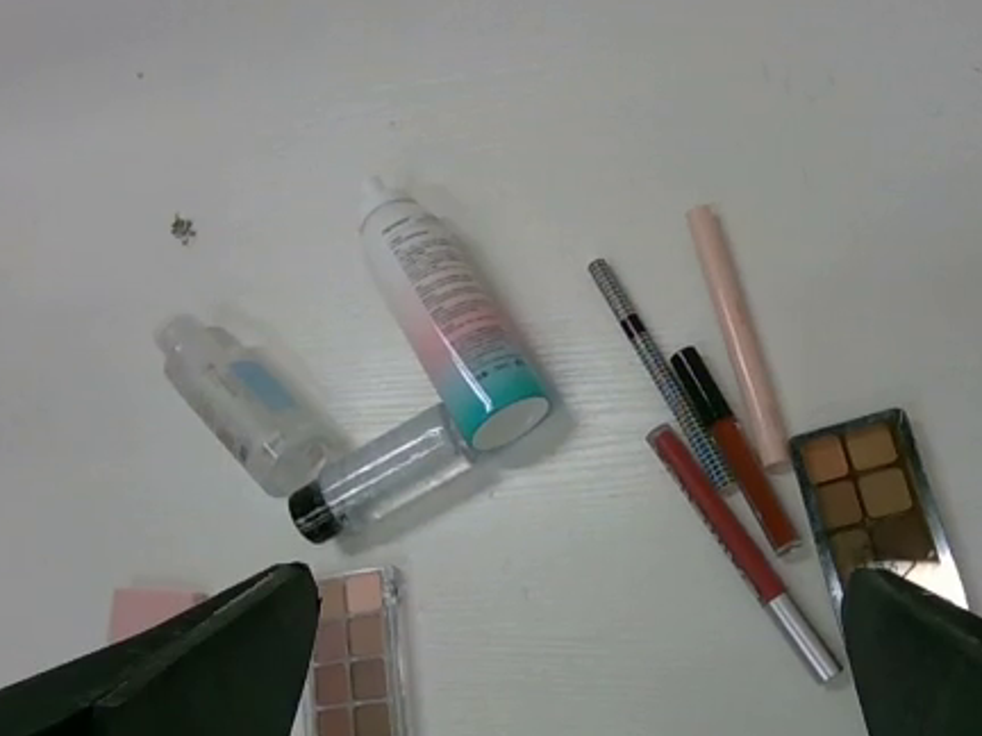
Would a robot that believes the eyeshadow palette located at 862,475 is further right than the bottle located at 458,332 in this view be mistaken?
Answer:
no
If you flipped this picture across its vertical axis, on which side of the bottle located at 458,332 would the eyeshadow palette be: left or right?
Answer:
left
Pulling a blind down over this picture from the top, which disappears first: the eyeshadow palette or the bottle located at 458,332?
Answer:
the bottle
